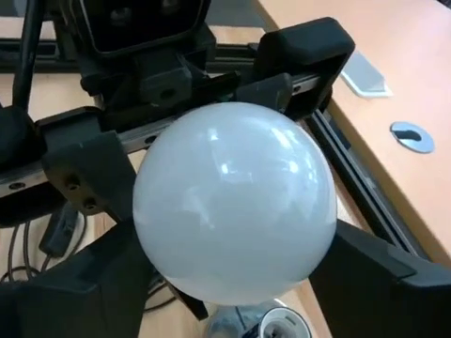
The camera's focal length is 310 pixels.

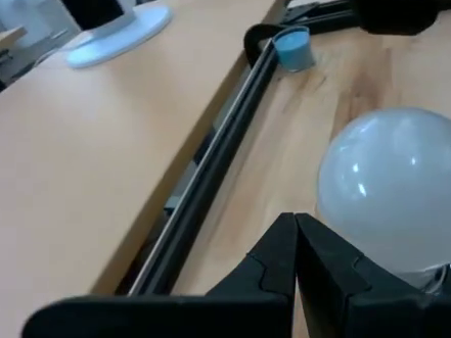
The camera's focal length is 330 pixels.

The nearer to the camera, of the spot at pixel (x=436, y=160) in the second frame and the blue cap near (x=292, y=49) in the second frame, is the spot at pixel (x=436, y=160) in the second frame.
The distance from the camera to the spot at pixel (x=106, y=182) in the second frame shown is 16.6 inches.
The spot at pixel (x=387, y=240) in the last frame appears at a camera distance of 3.9 inches.
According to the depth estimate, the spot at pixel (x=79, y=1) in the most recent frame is 30.6 inches from the camera.
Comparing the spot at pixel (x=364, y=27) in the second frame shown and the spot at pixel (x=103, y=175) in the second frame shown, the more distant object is the spot at pixel (x=103, y=175) in the second frame shown.
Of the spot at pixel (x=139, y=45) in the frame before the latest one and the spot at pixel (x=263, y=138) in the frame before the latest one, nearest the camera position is the spot at pixel (x=263, y=138) in the frame before the latest one.
